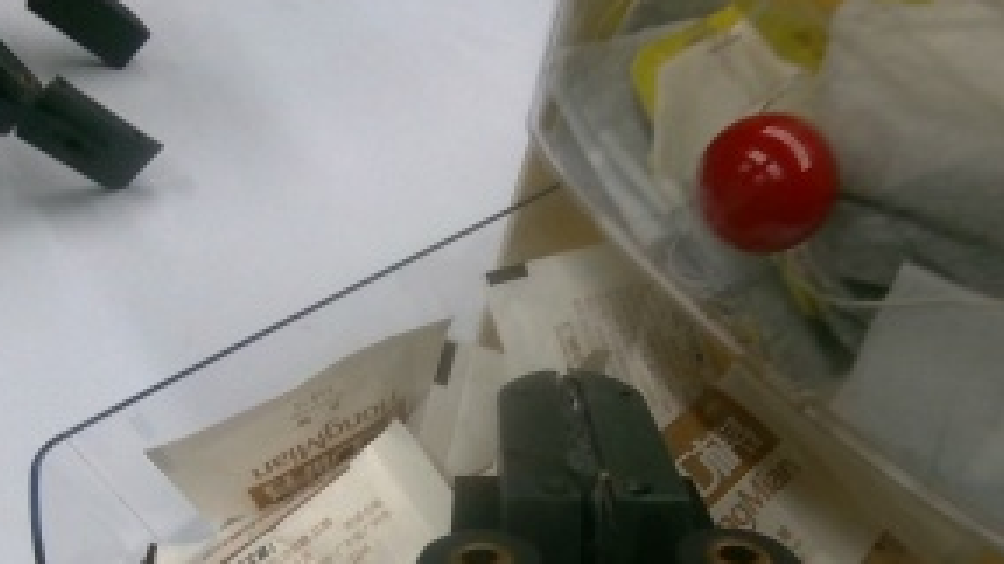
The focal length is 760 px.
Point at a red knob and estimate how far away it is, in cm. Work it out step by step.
Position in the image: (771, 180)
Edge pixels: (718, 134), (812, 228)
Apparent span = sqrt((812 - 718)^2 + (228 - 134)^2) = 133 px
True span ≈ 1.6 cm
Distance from the camera = focal length * true span / apparent span = 760 * 1.6 / 133 = 9.1 cm
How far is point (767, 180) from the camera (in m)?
0.091
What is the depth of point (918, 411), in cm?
10.3
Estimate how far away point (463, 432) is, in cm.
16.4
